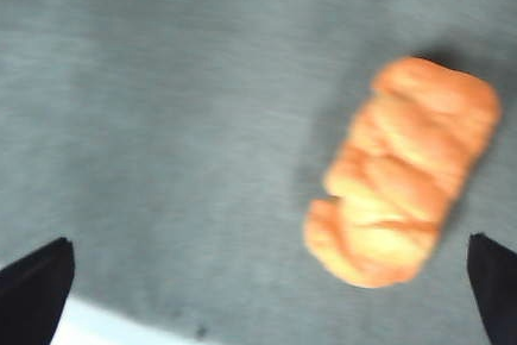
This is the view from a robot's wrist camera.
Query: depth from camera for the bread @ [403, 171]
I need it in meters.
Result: It's roughly 0.231 m from the lens.
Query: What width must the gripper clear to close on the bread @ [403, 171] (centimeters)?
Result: Something like 5.6 cm.
